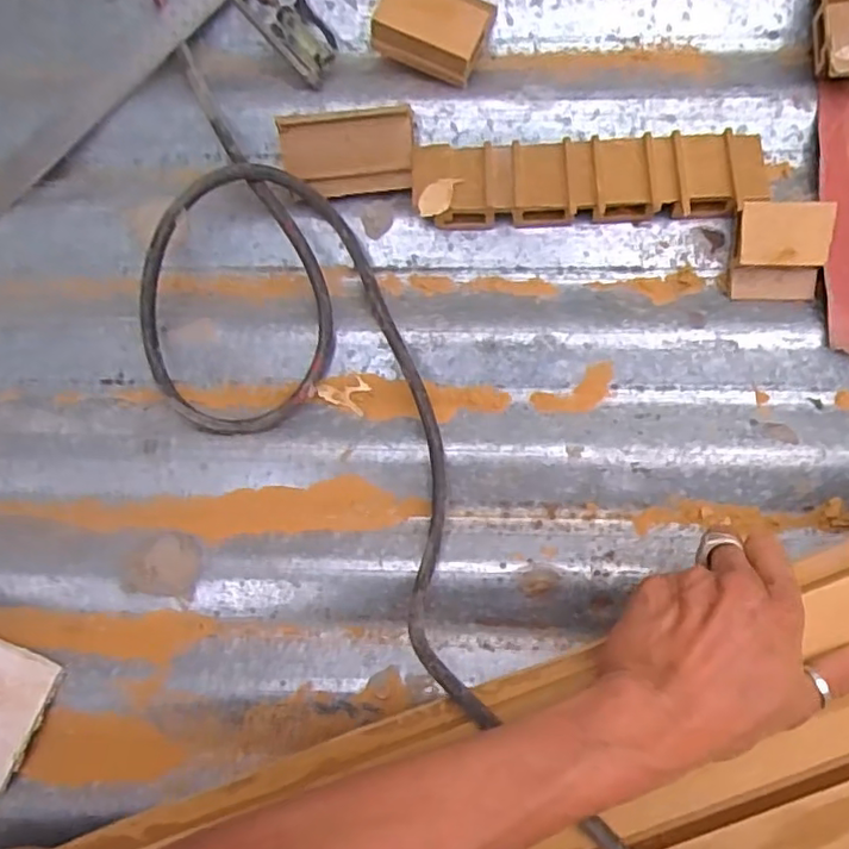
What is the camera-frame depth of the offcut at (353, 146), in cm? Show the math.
Opposite edges: (280, 157), (415, 143)
Real span parallel to the image plane ≈ 8.6 cm
Apparent span = √((415 - 280)² + (157 - 143)²) = 136 px
Focal length ≈ 700 px
Distance from the camera = focal length × real span / apparent span = 700 × 8.6 / 136 = 44.3 cm
